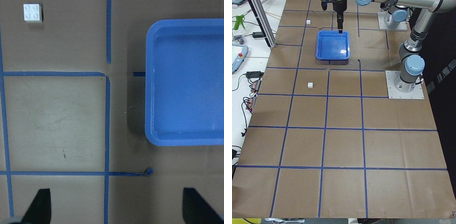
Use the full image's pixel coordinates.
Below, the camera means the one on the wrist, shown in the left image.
Per the end effector's camera, does it need to go up or down to point at the tray seen at (198, 83)? Up
Left or right of the claw is the tray seen at (198, 83)? Right
